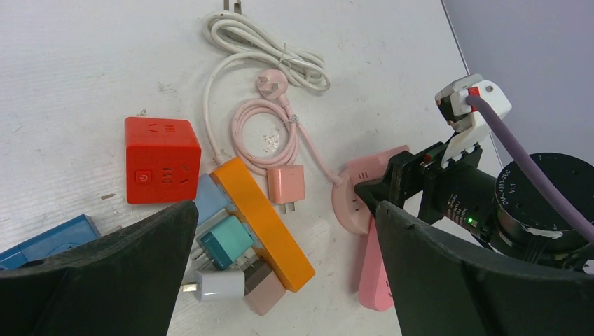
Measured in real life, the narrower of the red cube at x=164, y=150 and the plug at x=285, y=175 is the plug.
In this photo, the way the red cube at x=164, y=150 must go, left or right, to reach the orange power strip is right.
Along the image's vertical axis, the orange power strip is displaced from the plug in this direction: down.
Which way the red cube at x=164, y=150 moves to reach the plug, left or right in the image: right.
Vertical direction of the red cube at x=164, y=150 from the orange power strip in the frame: up
